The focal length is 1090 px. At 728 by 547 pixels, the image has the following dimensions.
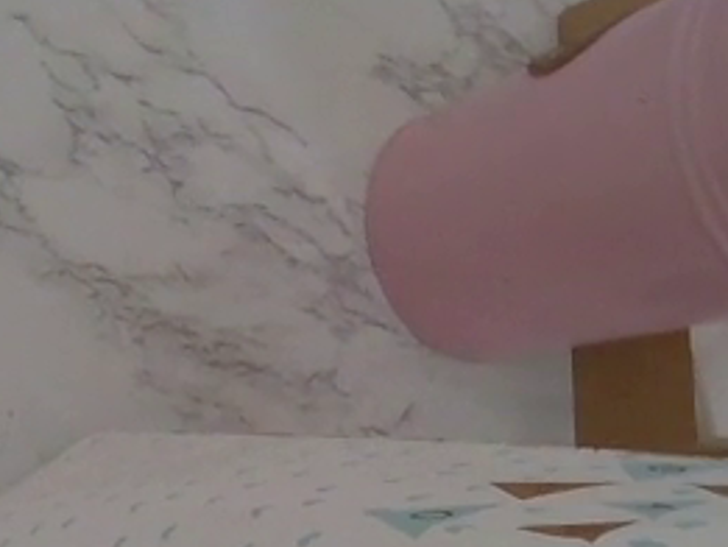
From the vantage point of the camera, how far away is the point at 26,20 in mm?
361

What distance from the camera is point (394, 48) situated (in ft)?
1.538

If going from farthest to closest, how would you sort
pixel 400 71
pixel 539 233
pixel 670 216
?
pixel 400 71
pixel 539 233
pixel 670 216

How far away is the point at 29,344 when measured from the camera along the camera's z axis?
0.338 metres

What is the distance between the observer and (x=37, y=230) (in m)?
0.349

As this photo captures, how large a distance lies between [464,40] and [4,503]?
11.52 inches

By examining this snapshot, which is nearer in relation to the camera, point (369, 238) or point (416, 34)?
point (369, 238)

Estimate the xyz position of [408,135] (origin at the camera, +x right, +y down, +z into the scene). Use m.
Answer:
(0.016, -0.054, 0.447)

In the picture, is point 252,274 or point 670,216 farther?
point 252,274

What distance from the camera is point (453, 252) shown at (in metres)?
0.412

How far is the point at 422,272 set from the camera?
42.4 centimetres

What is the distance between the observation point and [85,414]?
0.346 metres

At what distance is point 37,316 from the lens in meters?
0.342

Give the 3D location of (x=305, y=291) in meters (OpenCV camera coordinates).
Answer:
(-0.023, 0.007, 0.414)

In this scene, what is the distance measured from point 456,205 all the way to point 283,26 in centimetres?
9.9

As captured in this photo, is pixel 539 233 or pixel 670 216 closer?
pixel 670 216

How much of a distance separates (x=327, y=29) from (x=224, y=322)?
132mm

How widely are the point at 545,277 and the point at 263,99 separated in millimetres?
123

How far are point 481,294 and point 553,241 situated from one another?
0.138 ft

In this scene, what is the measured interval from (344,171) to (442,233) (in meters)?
0.050

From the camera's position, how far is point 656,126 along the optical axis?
1.130 ft

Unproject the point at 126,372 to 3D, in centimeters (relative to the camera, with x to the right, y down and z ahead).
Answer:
(-7.9, 3.3, 35.9)

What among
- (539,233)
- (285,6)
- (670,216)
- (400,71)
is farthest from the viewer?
(400,71)
